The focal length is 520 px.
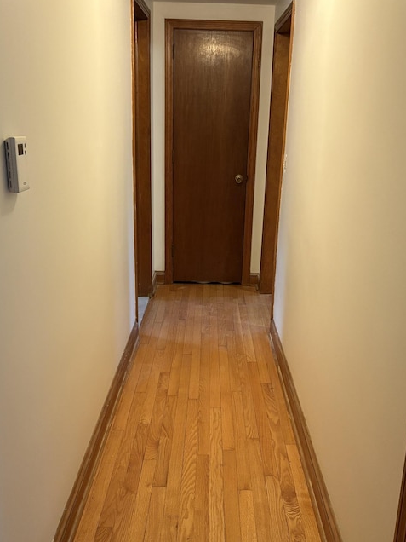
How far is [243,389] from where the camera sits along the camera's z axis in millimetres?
2935

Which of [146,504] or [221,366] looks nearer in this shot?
[146,504]

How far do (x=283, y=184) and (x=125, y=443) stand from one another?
1.85 m

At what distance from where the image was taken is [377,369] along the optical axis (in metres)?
1.41

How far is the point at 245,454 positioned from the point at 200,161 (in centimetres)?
273

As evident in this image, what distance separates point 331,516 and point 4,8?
182 centimetres

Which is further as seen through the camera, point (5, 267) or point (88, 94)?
point (88, 94)

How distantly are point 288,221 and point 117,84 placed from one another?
1.20 metres

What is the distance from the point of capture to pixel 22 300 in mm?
1363

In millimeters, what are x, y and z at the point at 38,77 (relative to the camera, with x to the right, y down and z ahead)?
(-458, -537, 1469)

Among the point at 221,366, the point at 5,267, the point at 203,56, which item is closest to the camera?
the point at 5,267

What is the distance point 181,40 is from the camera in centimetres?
417

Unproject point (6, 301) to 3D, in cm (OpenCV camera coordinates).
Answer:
(-47, 7, 125)

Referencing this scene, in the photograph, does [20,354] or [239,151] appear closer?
[20,354]

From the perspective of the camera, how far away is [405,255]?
1.24m

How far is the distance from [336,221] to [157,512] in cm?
130

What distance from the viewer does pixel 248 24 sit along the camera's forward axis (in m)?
4.09

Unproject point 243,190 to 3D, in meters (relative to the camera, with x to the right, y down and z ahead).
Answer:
(0.35, -0.69, 4.49)

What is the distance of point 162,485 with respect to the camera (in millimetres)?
2132

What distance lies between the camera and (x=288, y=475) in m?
2.20

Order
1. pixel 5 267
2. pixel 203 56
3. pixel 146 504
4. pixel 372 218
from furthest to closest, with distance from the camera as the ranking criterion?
pixel 203 56 → pixel 146 504 → pixel 372 218 → pixel 5 267

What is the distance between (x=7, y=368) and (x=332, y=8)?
1860 mm

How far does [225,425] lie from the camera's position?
257 centimetres
